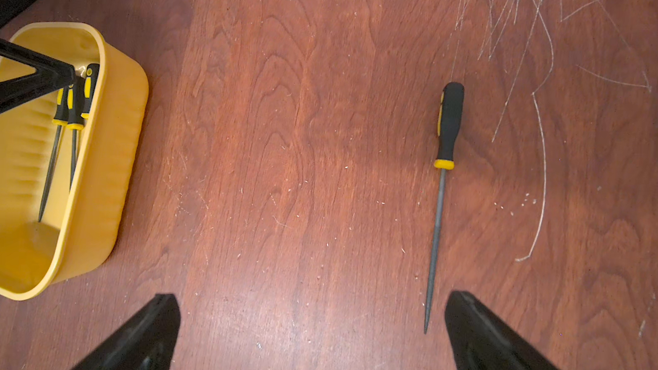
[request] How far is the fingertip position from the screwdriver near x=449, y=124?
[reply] 16 centimetres
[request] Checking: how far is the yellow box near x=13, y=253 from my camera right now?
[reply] 31 centimetres
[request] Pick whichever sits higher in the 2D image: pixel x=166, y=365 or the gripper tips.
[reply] the gripper tips
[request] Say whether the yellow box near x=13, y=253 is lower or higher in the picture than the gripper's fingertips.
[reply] higher
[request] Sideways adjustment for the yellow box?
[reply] left: 33 centimetres
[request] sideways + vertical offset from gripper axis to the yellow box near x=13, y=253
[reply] left: 33 centimetres, down: 14 centimetres
